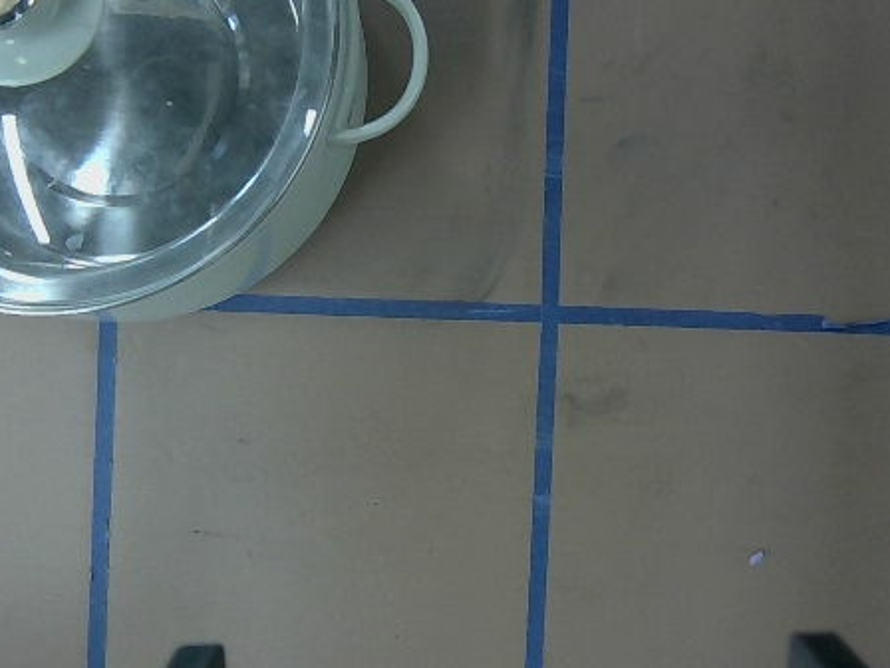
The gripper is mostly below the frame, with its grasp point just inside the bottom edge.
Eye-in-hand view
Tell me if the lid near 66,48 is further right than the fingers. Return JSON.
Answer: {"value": false}
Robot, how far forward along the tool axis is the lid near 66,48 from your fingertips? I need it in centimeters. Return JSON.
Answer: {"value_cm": 19.0}
